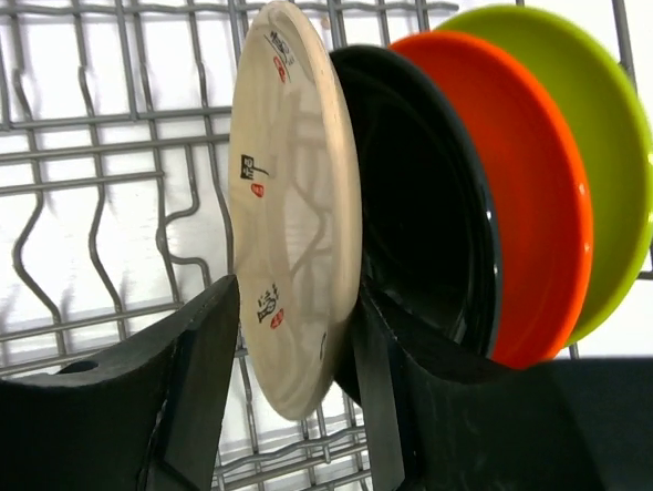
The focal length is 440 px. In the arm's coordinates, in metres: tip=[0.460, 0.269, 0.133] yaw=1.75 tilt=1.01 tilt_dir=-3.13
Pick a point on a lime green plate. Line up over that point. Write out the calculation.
Lime green plate: pixel (607, 125)
Where the gripper would land: (290, 284)
Error right in the image ~ 0.095 m
Error up in the image ~ 0.050 m
Image right, in the arm's axes = (cos(yaw), sin(yaw)) = (cos(1.75), sin(1.75)) = (-0.178, 0.984)
Image up, in the arm's axes = (-sin(yaw), cos(yaw)) = (-0.984, -0.178)
Move = error right * image right + error up * image up = 0.095 * (-0.178, 0.984) + 0.050 * (-0.984, -0.178) = (-0.066, 0.085) m
New position = tip + move = (0.460, 0.269) + (-0.066, 0.085) = (0.394, 0.354) m
Length of the move = sqrt((-0.066)**2 + 0.085**2) = 0.108 m
Lined up to begin with (within 0.02 m)? 0.108 >= 0.02, so no
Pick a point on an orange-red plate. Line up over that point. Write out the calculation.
Orange-red plate: pixel (529, 203)
Where the gripper would land: (290, 284)
Error right in the image ~ 0.071 m
Error up in the image ~ 0.025 m
Image right, in the arm's axes = (cos(yaw), sin(yaw)) = (cos(1.75), sin(1.75)) = (-0.178, 0.984)
Image up, in the arm's axes = (-sin(yaw), cos(yaw)) = (-0.984, -0.178)
Move = error right * image right + error up * image up = 0.071 * (-0.178, 0.984) + 0.025 * (-0.984, -0.178) = (-0.037, 0.065) m
New position = tip + move = (0.460, 0.269) + (-0.037, 0.065) = (0.423, 0.334) m
Length of the move = sqrt((-0.037)**2 + 0.065**2) = 0.075 m
Lined up to begin with (within 0.02 m)? 0.075 >= 0.02, so no
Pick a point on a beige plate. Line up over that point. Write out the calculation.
Beige plate: pixel (291, 203)
Where the gripper would land: (290, 284)
Error right in the image ~ 0.000 m
Error up in the image ~ 0.029 m
Image right, in the arm's axes = (cos(yaw), sin(yaw)) = (cos(1.75), sin(1.75)) = (-0.178, 0.984)
Image up, in the arm's axes = (-sin(yaw), cos(yaw)) = (-0.984, -0.178)
Move = error right * image right + error up * image up = 0.000 * (-0.178, 0.984) + 0.029 * (-0.984, -0.178) = (-0.029, -0.005) m
New position = tip + move = (0.460, 0.269) + (-0.029, -0.005) = (0.431, 0.264) m
Length of the move = sqrt((-0.029)**2 + (-0.005)**2) = 0.029 m
Lined up to begin with (within 0.02 m)? 0.029 >= 0.02, so no
